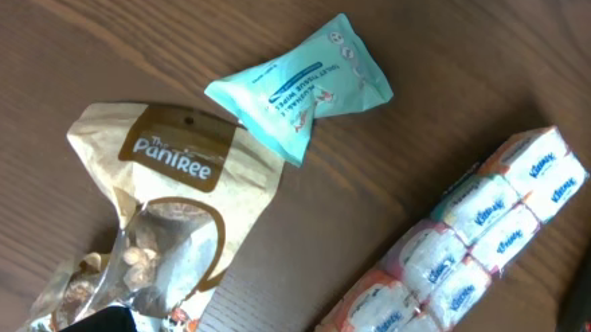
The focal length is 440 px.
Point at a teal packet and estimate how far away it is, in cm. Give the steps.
Pixel: (321, 82)
Endpoints: (248, 128), (365, 50)
Size in the image = sqrt((365 - 248)^2 + (128 - 50)^2) = 141 px
Real size: about 11.4 cm
Depth = focal length * real size / size in the image = 440 * 11.4 / 141 = 35.6 cm
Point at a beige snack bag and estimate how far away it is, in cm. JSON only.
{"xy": [184, 172], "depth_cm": 31.0}
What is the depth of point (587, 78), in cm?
40.9
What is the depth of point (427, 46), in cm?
38.6
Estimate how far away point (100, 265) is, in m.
0.29
